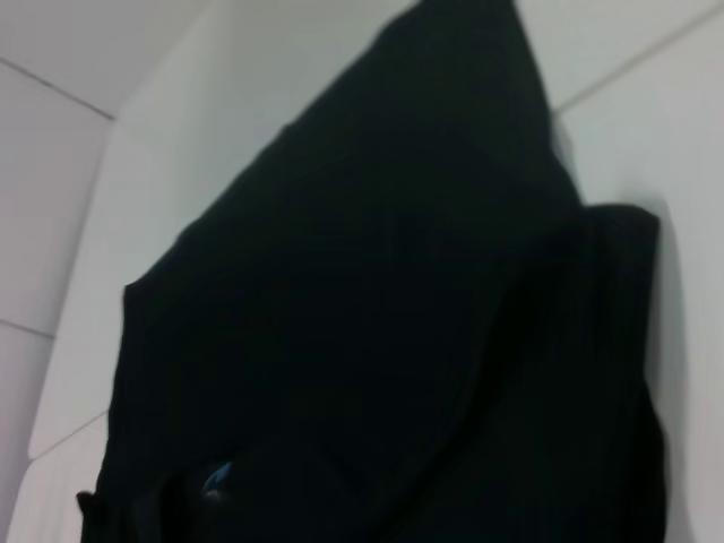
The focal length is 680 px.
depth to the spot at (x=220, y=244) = 24.1 in
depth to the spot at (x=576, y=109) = 13.6 in
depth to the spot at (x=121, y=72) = 40.3 in
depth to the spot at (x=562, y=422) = 11.1 in
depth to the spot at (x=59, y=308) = 38.3 in
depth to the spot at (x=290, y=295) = 19.3 in
